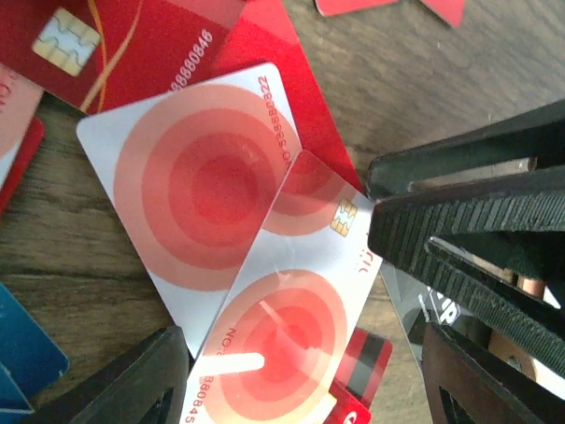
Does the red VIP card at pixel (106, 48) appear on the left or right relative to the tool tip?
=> left
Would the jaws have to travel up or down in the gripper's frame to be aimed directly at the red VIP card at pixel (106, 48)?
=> up
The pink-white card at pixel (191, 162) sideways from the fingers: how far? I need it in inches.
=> left: 1.1 in
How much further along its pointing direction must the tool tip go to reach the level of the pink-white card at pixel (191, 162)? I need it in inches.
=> around 0.6 in
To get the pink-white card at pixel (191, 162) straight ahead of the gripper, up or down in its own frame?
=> up
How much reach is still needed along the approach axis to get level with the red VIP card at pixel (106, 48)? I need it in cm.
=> around 1.4 cm
